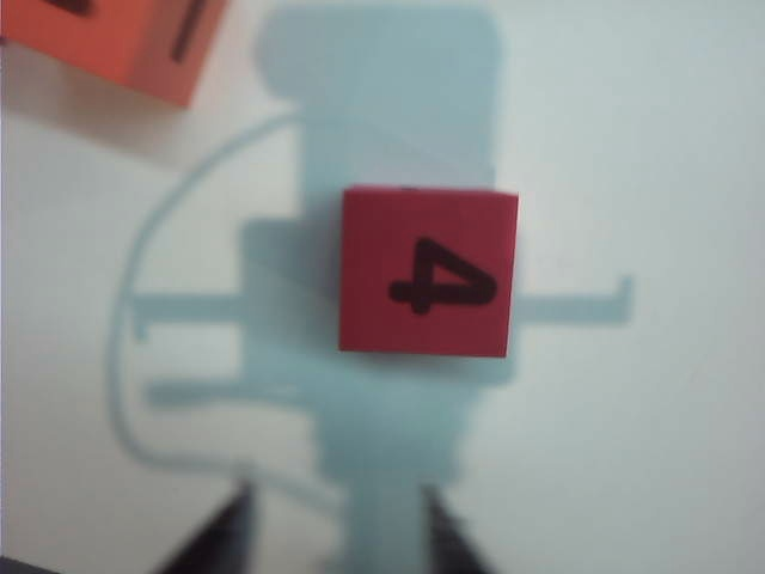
- In gripper coordinates, how is the orange cube offset from the fingertips in centimeters? Answer in a sentence.
- You'd move 6.2 centimeters to the left, 5.9 centimeters up and 10.6 centimeters forward.
